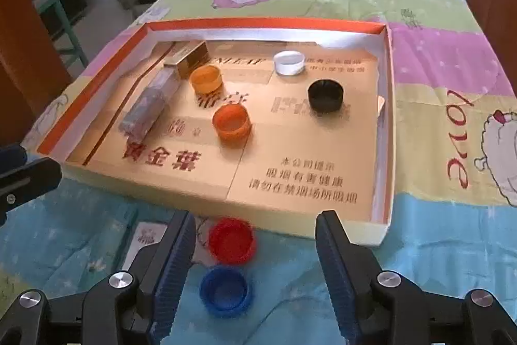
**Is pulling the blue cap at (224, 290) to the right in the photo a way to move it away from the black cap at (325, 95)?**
No.

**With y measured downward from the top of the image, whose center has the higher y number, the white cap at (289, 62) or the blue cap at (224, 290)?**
The blue cap.

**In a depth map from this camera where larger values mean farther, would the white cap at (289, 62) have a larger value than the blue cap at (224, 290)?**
Yes.

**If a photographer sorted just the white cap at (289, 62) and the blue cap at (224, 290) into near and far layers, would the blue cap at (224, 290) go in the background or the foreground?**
The foreground.

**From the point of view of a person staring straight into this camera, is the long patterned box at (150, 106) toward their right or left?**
Right.

